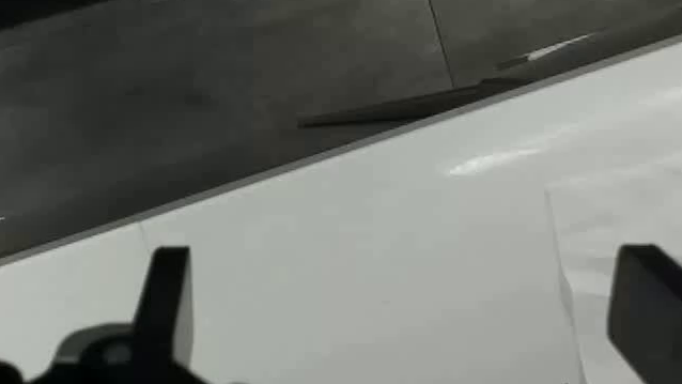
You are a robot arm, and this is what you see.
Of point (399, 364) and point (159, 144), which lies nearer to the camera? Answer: Point (399, 364).
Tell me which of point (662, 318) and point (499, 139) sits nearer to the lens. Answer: Point (662, 318).
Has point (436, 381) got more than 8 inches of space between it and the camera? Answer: Yes.
